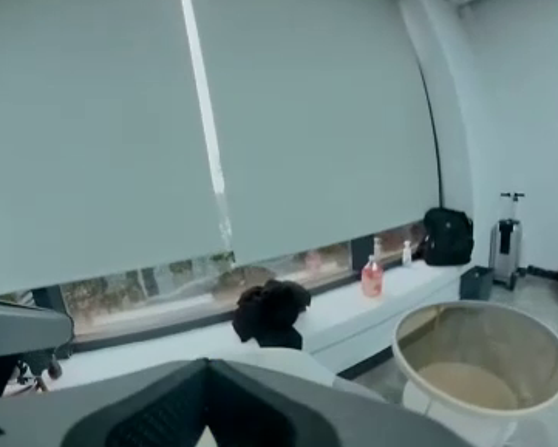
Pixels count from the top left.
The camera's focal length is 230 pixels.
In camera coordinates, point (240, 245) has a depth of 97.6 centimetres.
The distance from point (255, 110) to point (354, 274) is 108.2 centimetres.
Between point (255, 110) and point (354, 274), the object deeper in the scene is point (354, 274).
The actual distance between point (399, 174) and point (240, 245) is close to 115.2 centimetres.
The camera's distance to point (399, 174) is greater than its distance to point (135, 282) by 55.8 centimetres.
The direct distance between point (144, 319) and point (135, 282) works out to 19.9 centimetres.
